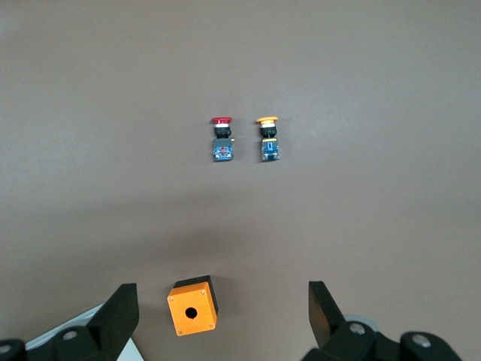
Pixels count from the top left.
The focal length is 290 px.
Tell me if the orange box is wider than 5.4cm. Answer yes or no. Yes
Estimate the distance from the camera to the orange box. Seen from the camera, the orange box lies at a depth of 51.6cm.
